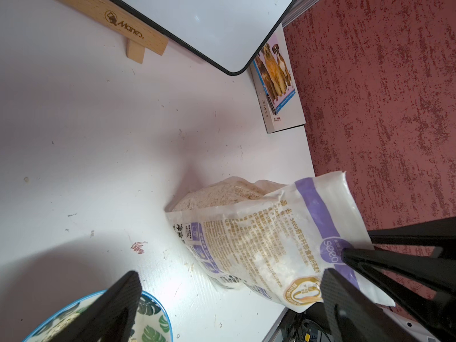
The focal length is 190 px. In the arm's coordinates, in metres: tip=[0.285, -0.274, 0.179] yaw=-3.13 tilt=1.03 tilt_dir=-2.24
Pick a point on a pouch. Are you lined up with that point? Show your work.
Pouch: at (255, 243)
Spot straight below the gripper: (120, 250)
Error right in the image ≈ 0.070 m
Error up in the image ≈ 0.009 m
Image right, in the arm's axes = (cos(yaw), sin(yaw)) = (cos(-3.13), sin(-3.13)) = (-1.000, -0.012)
Image up, in the arm's axes = (-sin(yaw), cos(yaw)) = (0.012, -1.000)
Move = error right * image right + error up * image up = 0.070 * (-1.000, -0.012) + 0.009 * (0.012, -1.000) = (-0.070, -0.010) m
Target = tip + move = (0.285, -0.274) + (-0.070, -0.010) = (0.215, -0.284) m
Length of the move = sqrt((-0.070)^2 + (-0.010)^2) = 0.071 m
Lined up (within 0.02 m)? 0.071 >= 0.02, so no
